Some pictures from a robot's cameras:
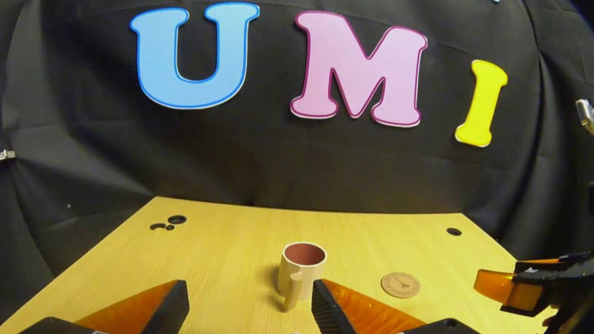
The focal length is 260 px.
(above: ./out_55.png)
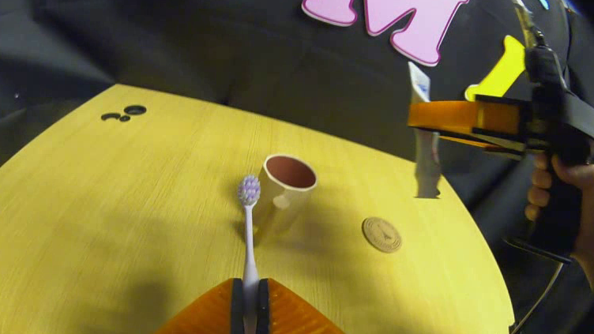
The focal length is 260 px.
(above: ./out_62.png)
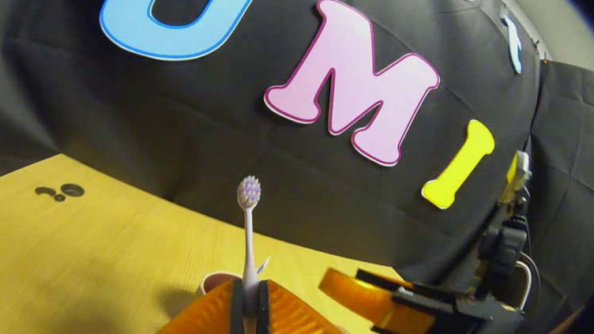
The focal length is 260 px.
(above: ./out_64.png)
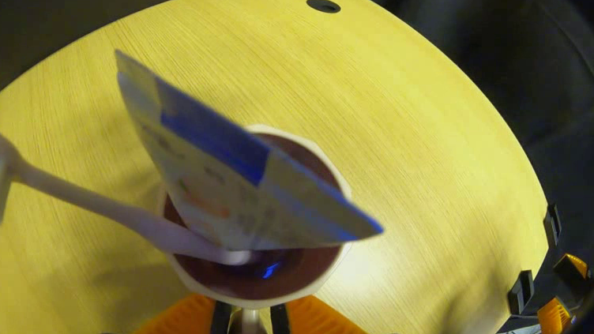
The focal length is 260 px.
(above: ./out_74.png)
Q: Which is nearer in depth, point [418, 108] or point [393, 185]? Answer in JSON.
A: {"answer": "point [393, 185]"}
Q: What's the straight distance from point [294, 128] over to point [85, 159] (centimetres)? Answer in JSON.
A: {"answer_cm": 20.4}
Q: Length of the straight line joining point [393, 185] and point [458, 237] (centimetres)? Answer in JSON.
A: {"answer_cm": 10.5}
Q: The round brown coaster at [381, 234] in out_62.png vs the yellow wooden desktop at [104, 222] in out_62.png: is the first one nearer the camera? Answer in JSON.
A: {"answer": false}
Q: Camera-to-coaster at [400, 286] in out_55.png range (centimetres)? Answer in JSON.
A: {"answer_cm": 44.2}
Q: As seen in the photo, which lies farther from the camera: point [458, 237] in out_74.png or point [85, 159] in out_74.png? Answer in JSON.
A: {"answer": "point [458, 237] in out_74.png"}
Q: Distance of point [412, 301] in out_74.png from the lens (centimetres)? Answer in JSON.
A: {"answer_cm": 19.2}
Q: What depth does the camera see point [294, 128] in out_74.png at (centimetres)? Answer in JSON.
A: {"answer_cm": 23.2}
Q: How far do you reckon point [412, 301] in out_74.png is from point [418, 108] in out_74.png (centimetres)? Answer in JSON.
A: {"answer_cm": 23.4}
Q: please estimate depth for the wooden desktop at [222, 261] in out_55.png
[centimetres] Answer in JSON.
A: {"answer_cm": 47.4}
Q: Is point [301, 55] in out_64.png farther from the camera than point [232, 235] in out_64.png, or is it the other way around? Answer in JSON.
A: {"answer": "point [232, 235] in out_64.png"}
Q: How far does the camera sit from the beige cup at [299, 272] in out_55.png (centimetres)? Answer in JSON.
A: {"answer_cm": 36.9}
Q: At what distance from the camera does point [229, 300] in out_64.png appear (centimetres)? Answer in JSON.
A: {"answer_cm": 10.6}
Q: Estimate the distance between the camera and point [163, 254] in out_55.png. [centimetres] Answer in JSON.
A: {"answer_cm": 45.3}
